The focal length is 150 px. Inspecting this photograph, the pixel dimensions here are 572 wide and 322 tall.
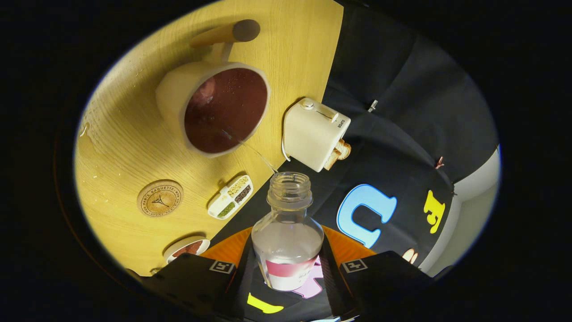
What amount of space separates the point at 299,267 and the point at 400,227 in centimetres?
79.7

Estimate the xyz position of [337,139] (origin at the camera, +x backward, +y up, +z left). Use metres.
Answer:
(-0.345, 0.078, -0.118)

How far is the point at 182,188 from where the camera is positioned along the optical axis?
22.7cm

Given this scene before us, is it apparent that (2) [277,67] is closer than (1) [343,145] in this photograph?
Yes

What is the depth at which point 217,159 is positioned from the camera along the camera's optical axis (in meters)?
0.278

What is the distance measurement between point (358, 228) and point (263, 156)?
53.3cm

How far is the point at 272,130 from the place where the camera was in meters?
0.394

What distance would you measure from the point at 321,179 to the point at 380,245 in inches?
19.77

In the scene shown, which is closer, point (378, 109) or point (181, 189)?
point (181, 189)

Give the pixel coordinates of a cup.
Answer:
[215, 107]

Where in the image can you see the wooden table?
(286,49)

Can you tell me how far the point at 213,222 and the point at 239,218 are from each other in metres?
0.140

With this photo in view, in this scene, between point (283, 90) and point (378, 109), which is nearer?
point (283, 90)

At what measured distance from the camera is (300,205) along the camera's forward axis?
97 millimetres

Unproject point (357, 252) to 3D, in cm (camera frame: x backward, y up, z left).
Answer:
(-8.1, -7.1, -4.9)

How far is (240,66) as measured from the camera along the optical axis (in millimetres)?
64

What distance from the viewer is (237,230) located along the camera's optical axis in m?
0.517

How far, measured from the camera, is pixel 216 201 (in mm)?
341

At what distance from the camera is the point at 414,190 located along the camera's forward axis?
659mm
